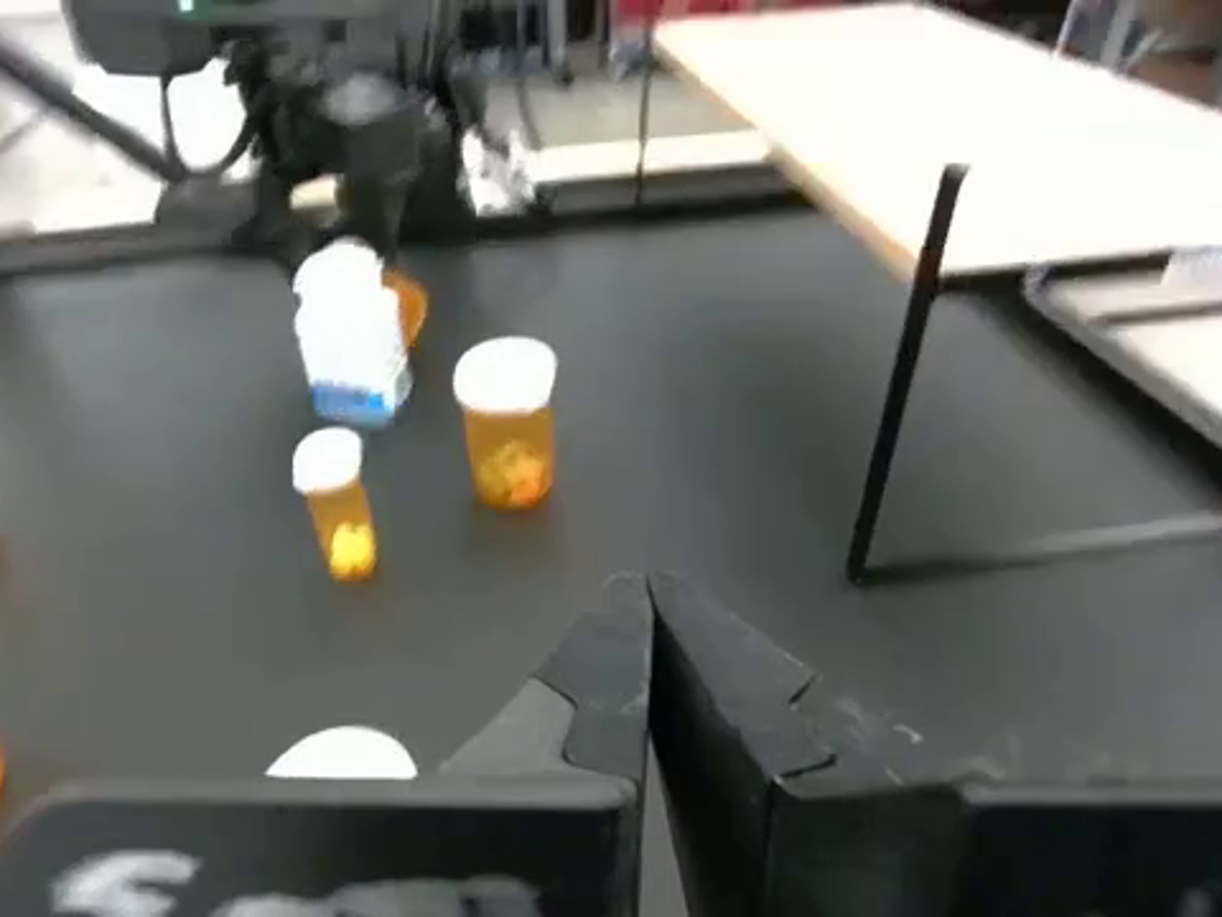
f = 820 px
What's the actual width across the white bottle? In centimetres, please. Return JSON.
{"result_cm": 5.7}
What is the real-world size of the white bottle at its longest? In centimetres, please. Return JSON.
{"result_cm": 9.9}
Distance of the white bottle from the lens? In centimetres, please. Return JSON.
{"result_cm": 42.9}
